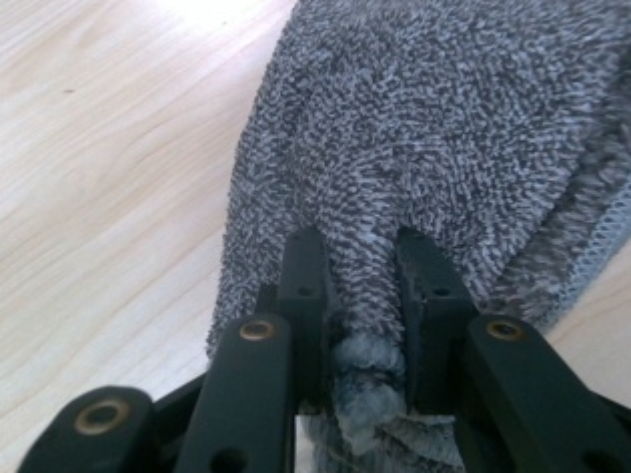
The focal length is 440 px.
Measured in 3D, the distance from the spot at pixel [99, 199] to the towel near [469, 123] is 141 mm.
Between the spot at pixel [619, 93] and the spot at pixel [99, 199], the greater distance from the camera belongs to the spot at pixel [99, 199].
Checking the spot at pixel [447, 379] against the towel near [469, 123], the farther from the camera turns out to be the towel near [469, 123].
Between the spot at pixel [261, 31] and the spot at pixel [363, 143], the nearer to the camera turns out to be the spot at pixel [363, 143].
By my estimate, the spot at pixel [573, 123] is 101 mm from the camera.
